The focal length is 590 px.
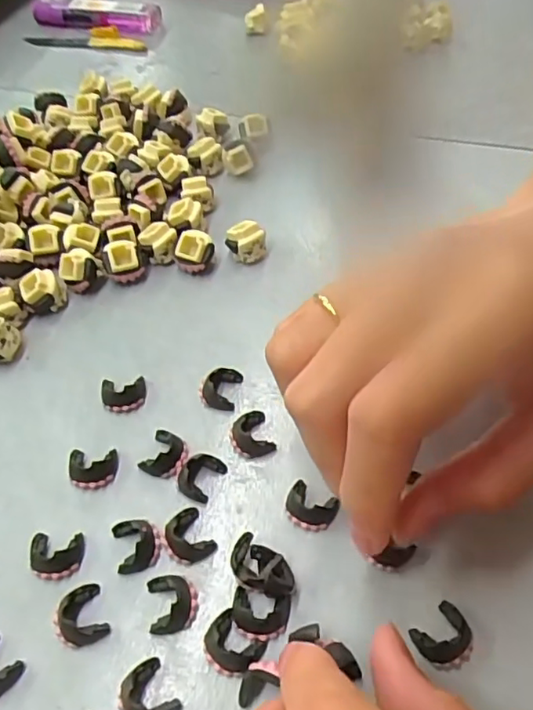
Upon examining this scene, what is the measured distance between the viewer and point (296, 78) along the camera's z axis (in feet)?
1.189

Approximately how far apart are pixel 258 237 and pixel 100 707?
0.173 metres

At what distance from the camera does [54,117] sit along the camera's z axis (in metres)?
0.303

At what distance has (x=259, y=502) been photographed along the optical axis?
0.191 m

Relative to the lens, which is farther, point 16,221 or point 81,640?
point 16,221

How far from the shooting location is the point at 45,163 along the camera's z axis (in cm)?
28.6

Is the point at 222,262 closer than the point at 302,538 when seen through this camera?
No

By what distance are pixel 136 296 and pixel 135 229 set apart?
0.030 metres

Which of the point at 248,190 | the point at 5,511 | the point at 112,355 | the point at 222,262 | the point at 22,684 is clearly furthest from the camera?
the point at 248,190

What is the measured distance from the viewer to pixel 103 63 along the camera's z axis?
360 mm

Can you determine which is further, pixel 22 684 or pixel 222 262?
pixel 222 262

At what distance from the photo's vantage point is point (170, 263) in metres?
0.253

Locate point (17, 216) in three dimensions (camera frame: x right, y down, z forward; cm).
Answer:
(-11.1, -6.1, 26.5)

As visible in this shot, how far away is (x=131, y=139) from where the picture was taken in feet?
0.940

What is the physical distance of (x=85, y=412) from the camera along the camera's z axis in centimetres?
21.3

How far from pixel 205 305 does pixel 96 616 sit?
121 millimetres

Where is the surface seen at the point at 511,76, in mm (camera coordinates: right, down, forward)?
(138, -157, 332)

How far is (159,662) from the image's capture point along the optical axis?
0.541 ft

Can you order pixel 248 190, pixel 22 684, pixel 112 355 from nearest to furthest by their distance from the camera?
pixel 22 684
pixel 112 355
pixel 248 190

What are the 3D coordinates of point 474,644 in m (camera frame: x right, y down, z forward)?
(0.058, 0.081, 0.164)

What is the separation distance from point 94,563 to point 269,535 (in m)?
0.054

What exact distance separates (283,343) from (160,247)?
112 mm

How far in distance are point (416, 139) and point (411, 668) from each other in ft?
0.798
